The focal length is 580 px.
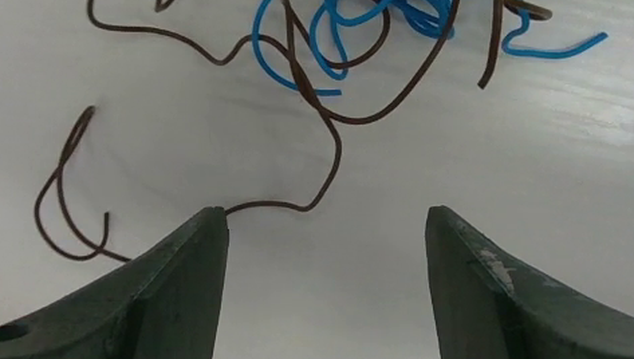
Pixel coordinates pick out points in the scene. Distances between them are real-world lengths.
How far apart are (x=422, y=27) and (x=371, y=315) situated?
104mm

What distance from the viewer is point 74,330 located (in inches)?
2.98

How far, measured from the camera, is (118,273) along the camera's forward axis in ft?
0.331

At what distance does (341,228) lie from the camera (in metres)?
0.204

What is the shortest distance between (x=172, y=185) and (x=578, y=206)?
0.460ft

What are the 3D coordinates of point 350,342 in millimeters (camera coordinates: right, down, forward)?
(13, 60, 218)

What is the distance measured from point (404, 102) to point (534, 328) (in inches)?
4.70

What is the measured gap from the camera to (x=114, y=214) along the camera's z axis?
0.738 ft

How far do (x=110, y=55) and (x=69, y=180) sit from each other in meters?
0.053

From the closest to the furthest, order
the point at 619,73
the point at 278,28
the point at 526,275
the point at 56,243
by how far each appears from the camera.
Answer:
the point at 526,275 < the point at 619,73 < the point at 278,28 < the point at 56,243

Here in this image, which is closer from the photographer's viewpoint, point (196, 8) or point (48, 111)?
point (196, 8)

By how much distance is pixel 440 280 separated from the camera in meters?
0.130

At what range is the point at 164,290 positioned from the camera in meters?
0.095

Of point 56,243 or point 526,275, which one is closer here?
point 526,275

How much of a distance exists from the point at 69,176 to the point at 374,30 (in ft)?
0.426

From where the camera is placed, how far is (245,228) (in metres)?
0.213

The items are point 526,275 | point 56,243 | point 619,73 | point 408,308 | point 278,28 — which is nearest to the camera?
point 526,275

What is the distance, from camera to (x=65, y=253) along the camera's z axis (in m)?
0.236

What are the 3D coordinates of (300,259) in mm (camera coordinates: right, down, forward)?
(-6, 28, 212)

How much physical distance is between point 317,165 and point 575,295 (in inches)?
4.66

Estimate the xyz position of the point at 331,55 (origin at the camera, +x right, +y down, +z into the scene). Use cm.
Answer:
(0.5, -4.0, 18.6)

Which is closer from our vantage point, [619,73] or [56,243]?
[619,73]

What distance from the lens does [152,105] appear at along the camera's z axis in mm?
207
